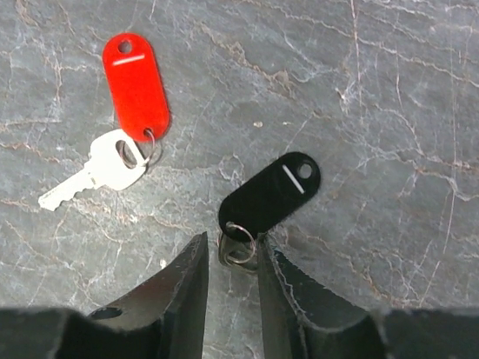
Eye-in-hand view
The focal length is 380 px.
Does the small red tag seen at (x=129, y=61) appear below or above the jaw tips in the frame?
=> above
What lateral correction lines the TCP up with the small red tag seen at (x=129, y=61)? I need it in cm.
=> left: 4.5 centimetres
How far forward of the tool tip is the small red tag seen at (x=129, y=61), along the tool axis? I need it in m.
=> 0.069 metres
